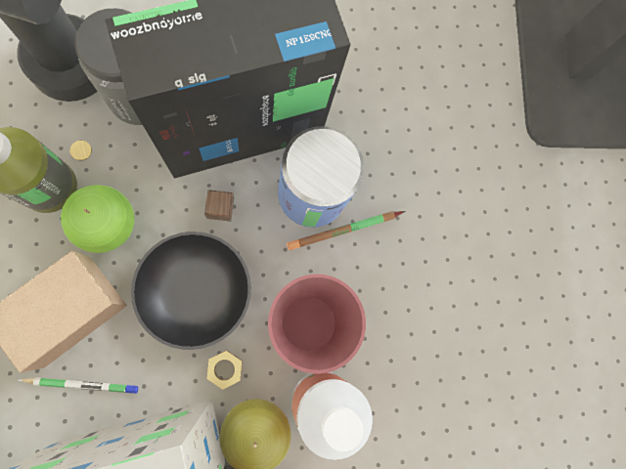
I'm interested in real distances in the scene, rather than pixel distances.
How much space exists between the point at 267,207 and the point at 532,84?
0.340 meters

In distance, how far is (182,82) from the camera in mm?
368

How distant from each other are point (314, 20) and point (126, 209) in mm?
253

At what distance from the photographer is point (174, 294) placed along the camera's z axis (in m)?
0.532

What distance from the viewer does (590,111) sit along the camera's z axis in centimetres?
60.8

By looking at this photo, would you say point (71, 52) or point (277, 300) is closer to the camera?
point (277, 300)

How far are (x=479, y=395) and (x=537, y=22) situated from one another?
1.435 feet

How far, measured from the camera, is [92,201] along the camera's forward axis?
484 millimetres

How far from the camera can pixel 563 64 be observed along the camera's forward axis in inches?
24.22

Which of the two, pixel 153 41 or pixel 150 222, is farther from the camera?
pixel 150 222

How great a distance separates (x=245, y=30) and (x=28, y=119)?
30.6 cm

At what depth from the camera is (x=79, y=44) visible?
45.3 centimetres

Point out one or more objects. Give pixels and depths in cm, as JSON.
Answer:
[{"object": "bowl", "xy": [191, 290], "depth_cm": 53.4}, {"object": "pen", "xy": [342, 230], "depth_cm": 55.6}, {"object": "coin", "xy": [80, 150], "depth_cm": 55.0}, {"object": "cup", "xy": [317, 323], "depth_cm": 54.1}]

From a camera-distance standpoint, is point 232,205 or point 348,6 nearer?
point 232,205

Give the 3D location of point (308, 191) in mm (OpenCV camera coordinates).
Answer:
(-4, -38, 455)

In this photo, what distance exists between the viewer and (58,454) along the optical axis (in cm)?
41.4

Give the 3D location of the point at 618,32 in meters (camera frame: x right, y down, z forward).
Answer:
(0.309, -0.204, 0.528)

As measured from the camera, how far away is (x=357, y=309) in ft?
1.547
